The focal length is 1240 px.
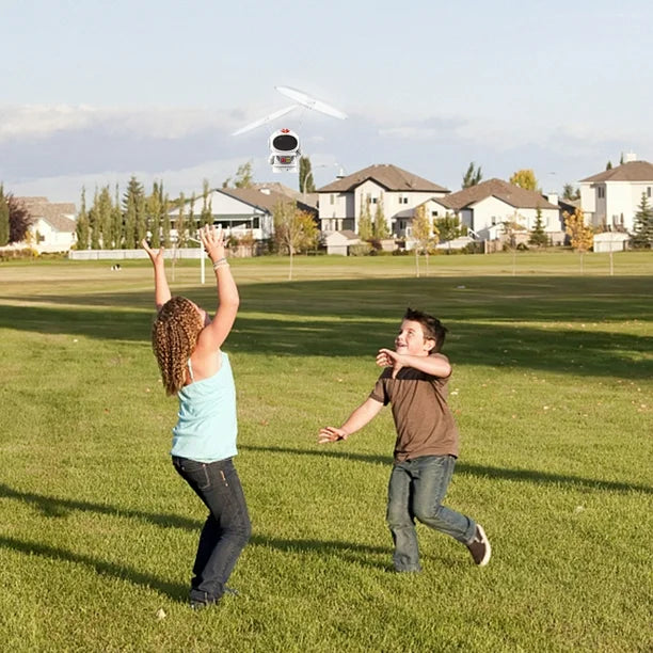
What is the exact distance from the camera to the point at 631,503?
9.82 metres

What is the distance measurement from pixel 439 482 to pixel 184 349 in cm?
188

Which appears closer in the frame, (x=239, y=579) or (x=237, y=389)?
(x=239, y=579)

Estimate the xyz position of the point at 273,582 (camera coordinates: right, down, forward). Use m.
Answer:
(-0.32, 1.54, 7.43)

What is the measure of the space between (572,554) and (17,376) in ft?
47.6

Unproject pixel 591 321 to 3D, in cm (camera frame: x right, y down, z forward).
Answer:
(740, -13, 3453)

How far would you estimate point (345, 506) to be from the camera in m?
9.73

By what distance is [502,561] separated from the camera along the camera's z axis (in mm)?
7922

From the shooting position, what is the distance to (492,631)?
6.46 meters

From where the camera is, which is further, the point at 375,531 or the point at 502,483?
the point at 502,483

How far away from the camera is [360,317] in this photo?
38.1m

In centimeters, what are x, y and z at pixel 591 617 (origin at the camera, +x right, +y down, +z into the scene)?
(144, 157, 670)

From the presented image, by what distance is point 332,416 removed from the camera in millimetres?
15859

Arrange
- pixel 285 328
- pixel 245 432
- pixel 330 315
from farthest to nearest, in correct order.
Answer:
pixel 330 315 > pixel 285 328 > pixel 245 432

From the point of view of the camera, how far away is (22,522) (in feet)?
30.2

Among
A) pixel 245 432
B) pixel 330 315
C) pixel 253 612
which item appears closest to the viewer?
pixel 253 612

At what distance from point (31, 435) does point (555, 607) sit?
834cm

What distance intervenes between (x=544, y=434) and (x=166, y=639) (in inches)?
331

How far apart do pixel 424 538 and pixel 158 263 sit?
8.81 feet

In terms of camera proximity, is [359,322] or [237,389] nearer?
[237,389]

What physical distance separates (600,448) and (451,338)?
15.7 m

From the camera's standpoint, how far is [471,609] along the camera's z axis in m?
6.85

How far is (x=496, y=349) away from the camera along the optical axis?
26.0m
